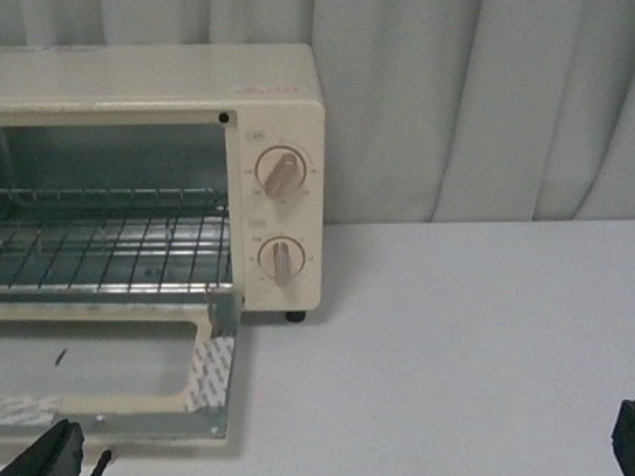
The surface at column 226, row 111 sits 468 millimetres from the camera.
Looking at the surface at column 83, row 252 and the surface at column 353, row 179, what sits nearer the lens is the surface at column 83, row 252.
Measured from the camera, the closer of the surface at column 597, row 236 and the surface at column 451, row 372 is the surface at column 451, row 372.
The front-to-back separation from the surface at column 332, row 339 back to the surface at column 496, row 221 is 209 millimetres.
